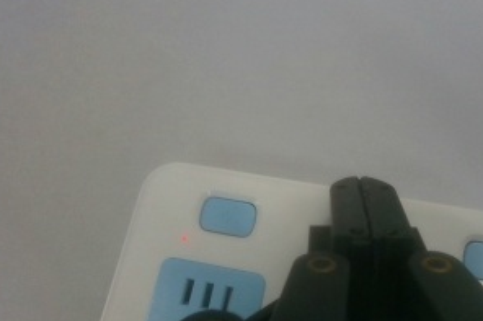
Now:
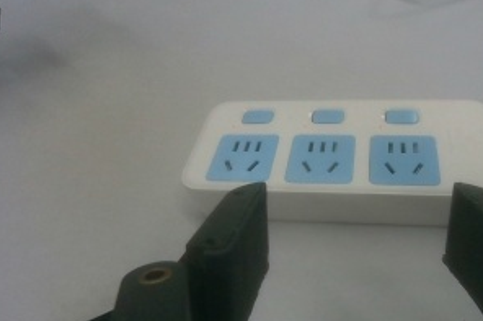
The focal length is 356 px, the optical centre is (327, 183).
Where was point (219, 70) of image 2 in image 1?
[171, 19]
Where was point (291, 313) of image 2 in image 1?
out of view
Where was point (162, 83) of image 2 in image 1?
[73, 39]
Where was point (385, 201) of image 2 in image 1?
out of view
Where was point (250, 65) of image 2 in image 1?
[225, 14]
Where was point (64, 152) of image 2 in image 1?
out of view
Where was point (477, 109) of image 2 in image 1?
out of view
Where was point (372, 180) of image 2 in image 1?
out of view
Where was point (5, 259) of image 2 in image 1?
out of view
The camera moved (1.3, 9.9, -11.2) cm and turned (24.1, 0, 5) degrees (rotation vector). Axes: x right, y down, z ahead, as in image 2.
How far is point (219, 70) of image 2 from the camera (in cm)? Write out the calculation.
Same point in image 1: (171, 19)
Lens distortion: small
Corrected for the turn = (171, 19) rotated by (-24.1, 0, -5) degrees = (178, 191)
Disparity in y = 191 − 70 = 121 px
Pixels from centre = 191 − 183 = 8 px
Depth = (focal length × move down − pixels from centre × move ahead) / disparity = (356 × 9.9 − 8 × (-11.2)) / 121 = (3524.4 − (-89.6)) / 121 = 3614 / 121 = 29.9 cm
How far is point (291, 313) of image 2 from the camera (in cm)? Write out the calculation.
Same point in image 1: out of view, so can't triangulate
Depth by eye ≈ 16.7 cm
